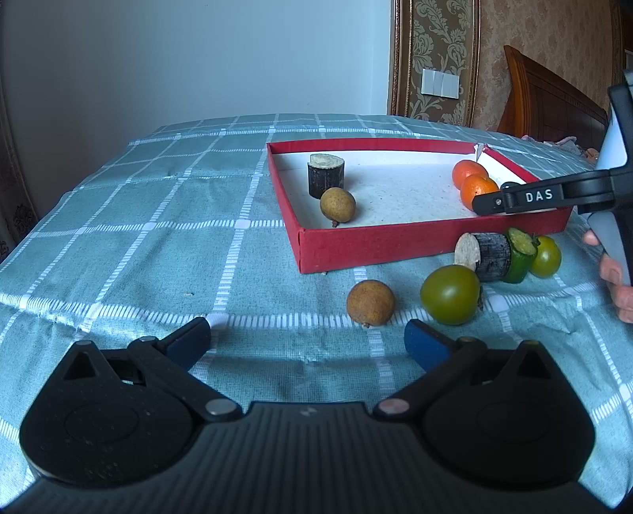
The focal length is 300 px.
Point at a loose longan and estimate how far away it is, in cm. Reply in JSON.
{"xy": [371, 303], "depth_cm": 14.8}
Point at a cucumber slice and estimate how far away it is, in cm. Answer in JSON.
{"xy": [520, 255], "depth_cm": 17.1}
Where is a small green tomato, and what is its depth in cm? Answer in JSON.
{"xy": [546, 256], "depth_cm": 17.3}
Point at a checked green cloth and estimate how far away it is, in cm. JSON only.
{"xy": [158, 237], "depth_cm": 22.6}
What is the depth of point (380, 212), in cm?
25.4
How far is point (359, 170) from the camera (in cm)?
32.8
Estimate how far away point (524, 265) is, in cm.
17.3
